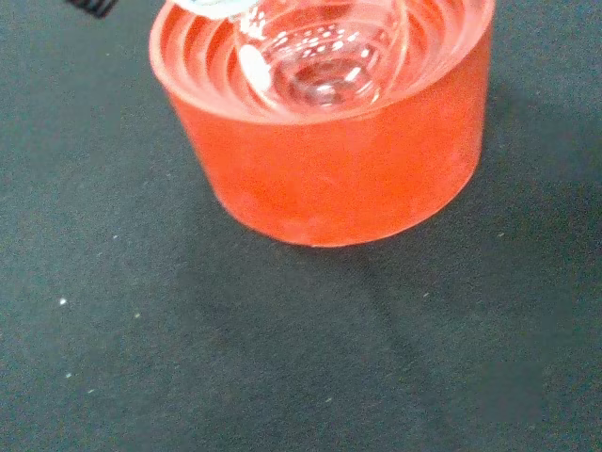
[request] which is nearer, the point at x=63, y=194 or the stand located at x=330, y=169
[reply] stand located at x=330, y=169
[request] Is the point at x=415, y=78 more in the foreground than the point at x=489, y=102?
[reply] yes
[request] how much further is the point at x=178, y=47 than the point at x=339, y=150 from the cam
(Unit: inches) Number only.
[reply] 1.1
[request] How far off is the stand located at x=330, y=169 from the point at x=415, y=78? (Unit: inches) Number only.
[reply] 1.4
